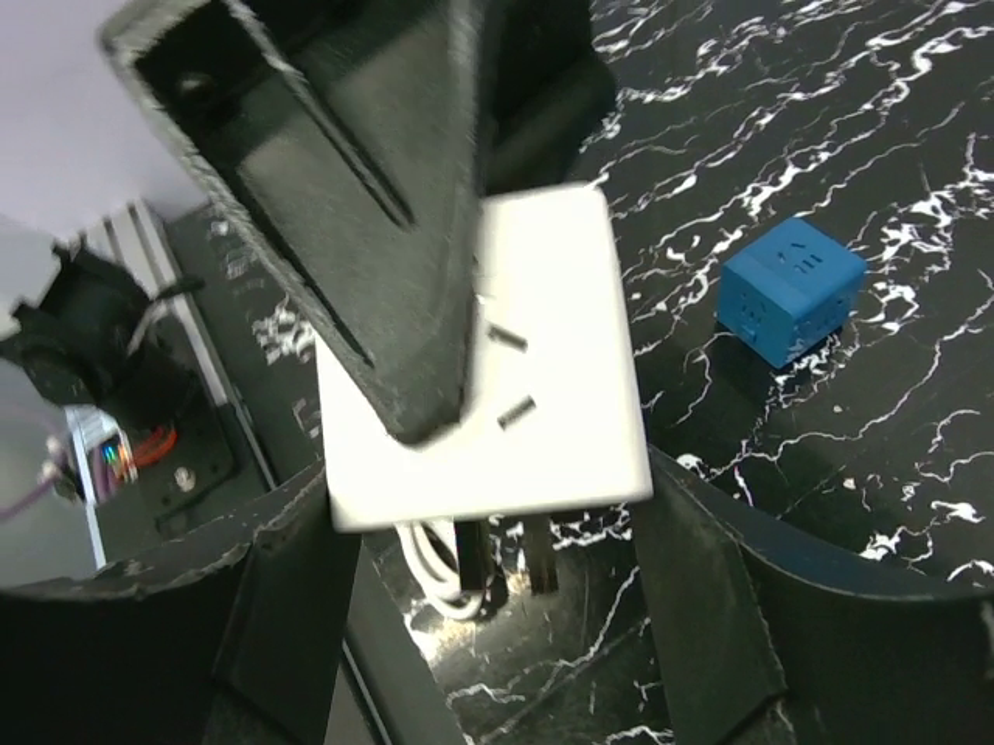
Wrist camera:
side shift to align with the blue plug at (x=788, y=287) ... Right by 17.0 cm.
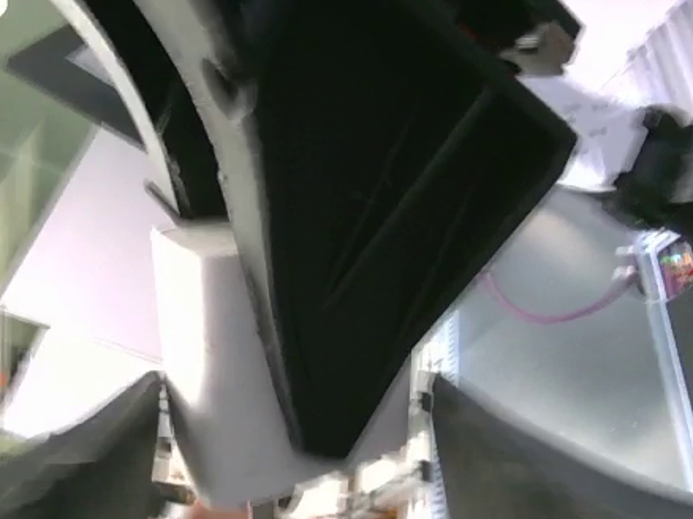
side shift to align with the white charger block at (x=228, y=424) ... Left by 1.3 cm.
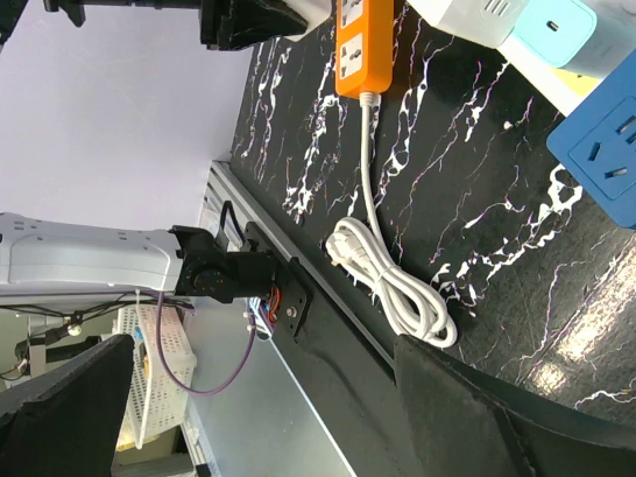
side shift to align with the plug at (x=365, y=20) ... Right by 9.2 cm.
